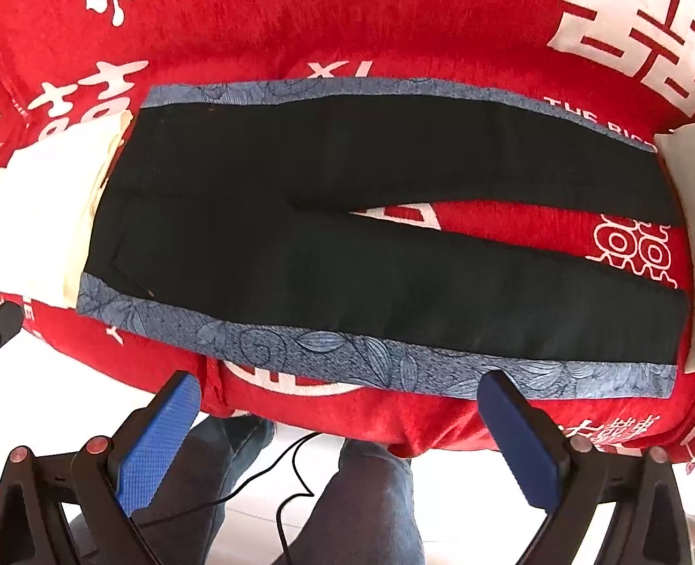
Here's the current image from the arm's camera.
The camera sees the point at <403, 143> at a depth of 13.8 inches.
The point at <467, 131> and the point at <242, 399> are 16.8 inches apart.
Measured from the camera, the point at <267, 398> is 14.8 inches away.
From where the picture was taken, the point at <105, 465> is about 2.6 inches away.
